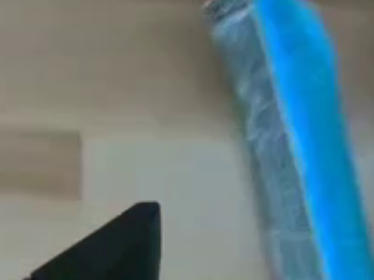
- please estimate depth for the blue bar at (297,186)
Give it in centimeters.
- Around 16.3 cm.
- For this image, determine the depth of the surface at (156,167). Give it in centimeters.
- Estimated at 19.3 cm.
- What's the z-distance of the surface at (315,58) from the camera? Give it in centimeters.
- Depth: 15.6 cm.
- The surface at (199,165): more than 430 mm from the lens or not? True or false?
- False.
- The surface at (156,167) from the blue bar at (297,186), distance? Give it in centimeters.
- About 5.1 cm.
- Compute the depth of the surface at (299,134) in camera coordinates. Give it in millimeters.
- Close to 157 mm.
